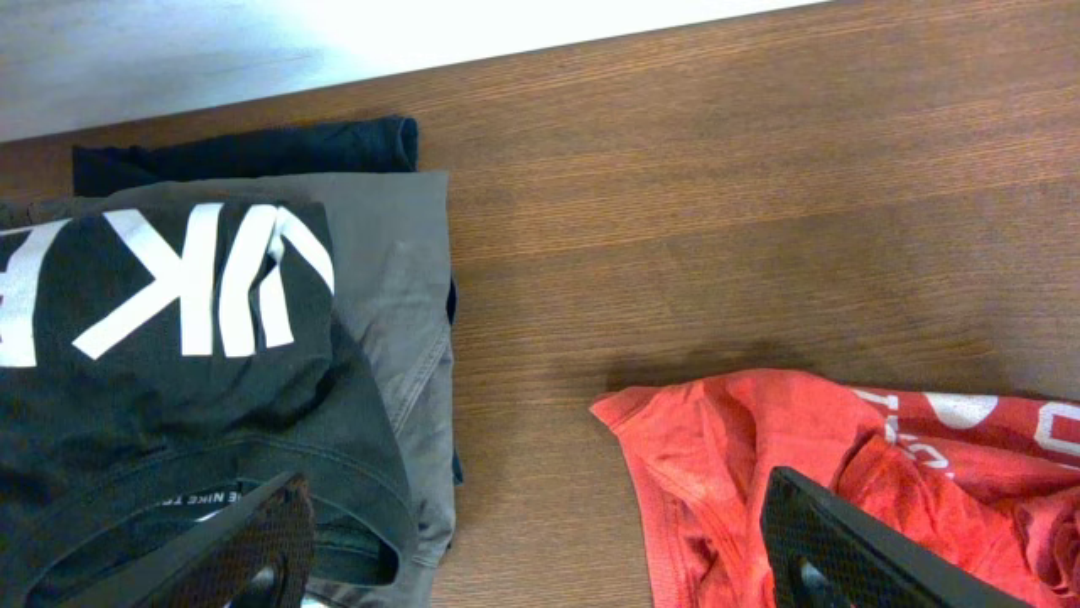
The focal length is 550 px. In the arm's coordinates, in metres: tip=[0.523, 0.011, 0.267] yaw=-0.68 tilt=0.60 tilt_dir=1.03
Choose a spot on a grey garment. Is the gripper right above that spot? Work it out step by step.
Grey garment: at (383, 208)
Where the gripper would land: (578, 411)
Gap right in the picture ≈ -0.111 m
Gap up in the picture ≈ 0.118 m
Picture right, in the arm's axes = (cos(yaw), sin(yaw)) = (cos(-0.68), sin(-0.68)) = (0.778, -0.629)
Picture up, in the arm's axes = (-sin(yaw), cos(yaw)) = (0.629, 0.778)
Move = gap right * picture right + gap up * picture up = -0.111 * (0.778, -0.629) + 0.118 * (0.629, 0.778) = (-0.012, 0.162) m
New position = tip + move = (0.523, 0.011) + (-0.012, 0.162) = (0.511, 0.173) m
Length of the move = sqrt((-0.012)^2 + 0.162^2) = 0.162 m
Lined up (within 0.02 m)? 0.162 >= 0.02, so no
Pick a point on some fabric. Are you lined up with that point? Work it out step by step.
Fabric: at (954, 463)
Where the gripper would land: (578, 411)
Gap right in the picture ≈ 0.223 m
Gap up in the picture ≈ -0.027 m
Picture right, in the arm's axes = (cos(yaw), sin(yaw)) = (cos(-0.68), sin(-0.68)) = (0.778, -0.629)
Picture up, in the arm's axes = (-sin(yaw), cos(yaw)) = (0.629, 0.778)
Move = gap right * picture right + gap up * picture up = 0.223 * (0.778, -0.629) + (-0.027) * (0.629, 0.778) = (0.157, -0.161) m
New position = tip + move = (0.523, 0.011) + (0.157, -0.161) = (0.680, -0.150) m
Length of the move = sqrt(0.157^2 + (-0.161)^2) = 0.225 m
Lined up (within 0.02 m)? 0.225 >= 0.02, so no
